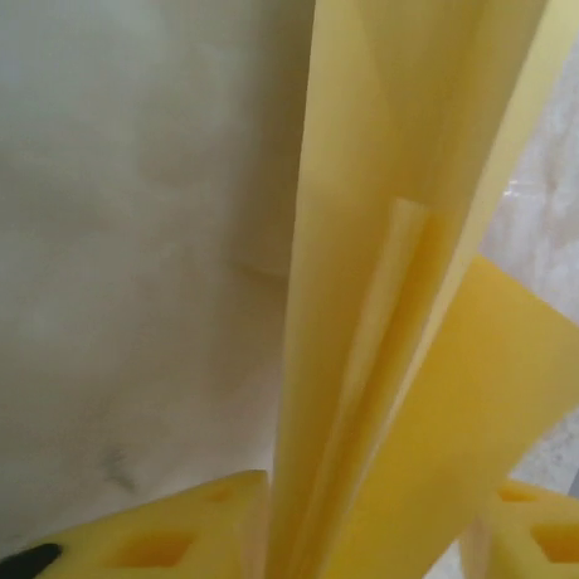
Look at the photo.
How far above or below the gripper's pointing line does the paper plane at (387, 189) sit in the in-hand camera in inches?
2.2 inches up
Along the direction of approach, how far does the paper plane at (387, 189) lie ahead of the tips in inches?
0.4 inches
